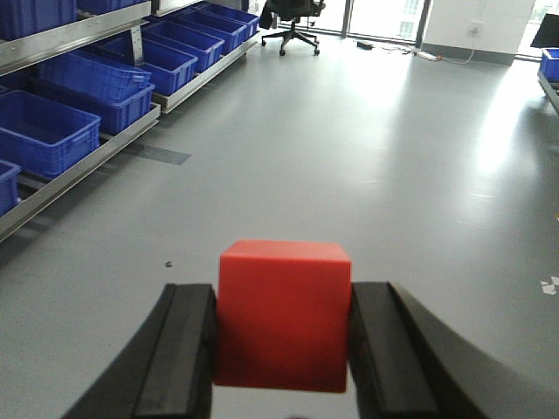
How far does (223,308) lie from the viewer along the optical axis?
10.9cm

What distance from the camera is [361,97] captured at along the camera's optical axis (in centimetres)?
324.2

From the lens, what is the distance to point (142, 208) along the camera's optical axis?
193.1 cm

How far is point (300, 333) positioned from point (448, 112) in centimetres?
323.6

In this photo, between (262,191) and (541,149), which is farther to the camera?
(541,149)

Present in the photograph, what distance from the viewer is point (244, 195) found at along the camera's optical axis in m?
2.05

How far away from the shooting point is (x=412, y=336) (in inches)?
3.62

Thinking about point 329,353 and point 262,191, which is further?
point 262,191

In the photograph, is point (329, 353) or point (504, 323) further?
point (504, 323)

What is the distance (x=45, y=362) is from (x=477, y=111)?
297.5 centimetres

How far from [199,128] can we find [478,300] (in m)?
1.80

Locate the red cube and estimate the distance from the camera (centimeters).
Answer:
(284, 315), 10.8 centimeters

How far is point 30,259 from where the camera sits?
5.329 feet

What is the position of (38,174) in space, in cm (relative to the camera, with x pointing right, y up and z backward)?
(-92.9, 8.3, -168.2)

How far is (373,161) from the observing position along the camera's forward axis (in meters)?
2.40

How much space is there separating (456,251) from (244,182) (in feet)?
3.34

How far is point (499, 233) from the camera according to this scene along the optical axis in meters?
1.91

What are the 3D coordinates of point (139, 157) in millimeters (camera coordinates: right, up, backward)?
(-750, 203, -2313)
